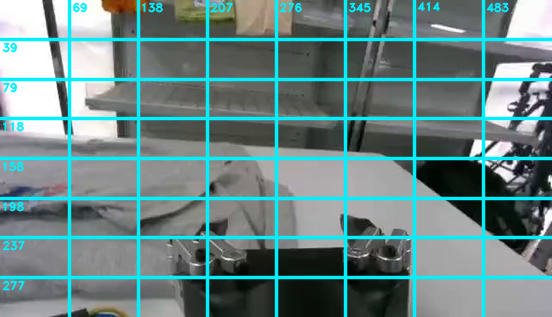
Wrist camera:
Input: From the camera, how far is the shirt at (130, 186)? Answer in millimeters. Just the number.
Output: 360
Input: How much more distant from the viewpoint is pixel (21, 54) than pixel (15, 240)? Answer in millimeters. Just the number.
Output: 1156
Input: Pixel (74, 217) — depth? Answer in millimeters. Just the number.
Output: 290
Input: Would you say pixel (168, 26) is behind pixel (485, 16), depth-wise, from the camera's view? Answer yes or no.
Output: no
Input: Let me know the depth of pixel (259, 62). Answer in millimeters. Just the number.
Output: 1352
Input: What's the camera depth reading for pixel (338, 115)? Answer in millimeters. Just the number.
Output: 1150
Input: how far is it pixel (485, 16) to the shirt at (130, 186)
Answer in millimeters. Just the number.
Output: 1838
